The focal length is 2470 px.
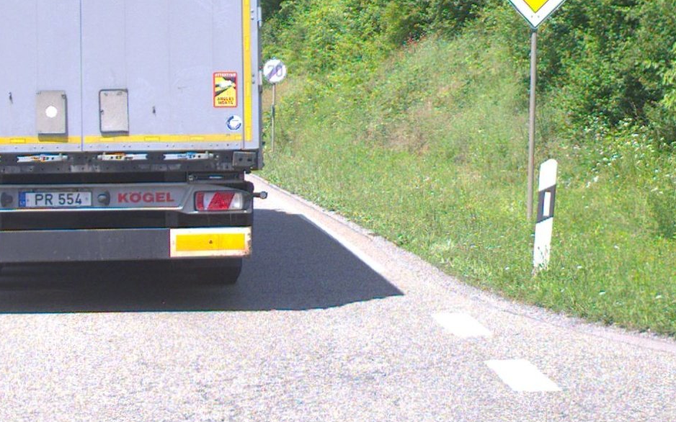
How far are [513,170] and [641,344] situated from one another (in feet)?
75.4

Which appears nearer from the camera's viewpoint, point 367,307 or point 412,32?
point 367,307

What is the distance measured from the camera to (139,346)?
621 inches

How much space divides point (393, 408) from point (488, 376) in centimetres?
163

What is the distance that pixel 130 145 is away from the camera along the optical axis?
1691cm

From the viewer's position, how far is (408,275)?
21.8 meters

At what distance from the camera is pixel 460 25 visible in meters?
53.4

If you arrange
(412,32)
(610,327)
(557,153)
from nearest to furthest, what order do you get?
1. (610,327)
2. (557,153)
3. (412,32)

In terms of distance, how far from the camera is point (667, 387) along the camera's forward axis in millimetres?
13599

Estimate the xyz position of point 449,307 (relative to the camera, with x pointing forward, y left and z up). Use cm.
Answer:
(1870, -84, -73)

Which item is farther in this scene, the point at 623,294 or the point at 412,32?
the point at 412,32

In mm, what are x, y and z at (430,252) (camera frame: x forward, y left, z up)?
(23875, -890, -395)

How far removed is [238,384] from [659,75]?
23.2m

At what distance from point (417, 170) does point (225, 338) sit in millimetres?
25300

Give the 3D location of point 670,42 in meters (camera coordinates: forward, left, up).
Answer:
(34.31, -4.62, 2.33)

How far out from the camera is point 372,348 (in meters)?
16.0

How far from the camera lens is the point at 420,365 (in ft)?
48.7

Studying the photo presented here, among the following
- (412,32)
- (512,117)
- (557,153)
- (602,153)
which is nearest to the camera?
(602,153)

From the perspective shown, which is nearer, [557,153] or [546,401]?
[546,401]

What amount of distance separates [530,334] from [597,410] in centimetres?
398

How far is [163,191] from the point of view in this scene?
2053cm

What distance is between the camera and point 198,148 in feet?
55.8

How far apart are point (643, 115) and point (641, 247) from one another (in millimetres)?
12185
